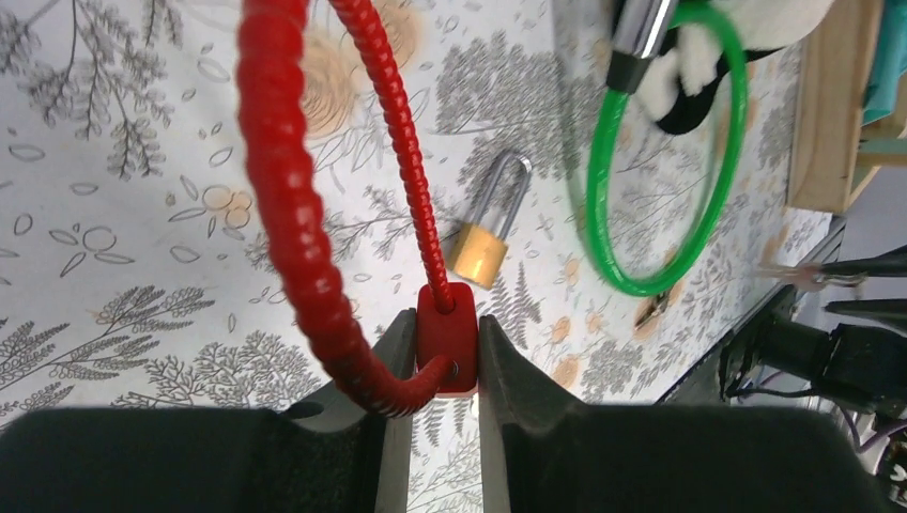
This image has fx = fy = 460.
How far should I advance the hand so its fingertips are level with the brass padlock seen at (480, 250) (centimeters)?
7.0 centimeters
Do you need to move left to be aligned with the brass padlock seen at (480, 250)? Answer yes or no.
No
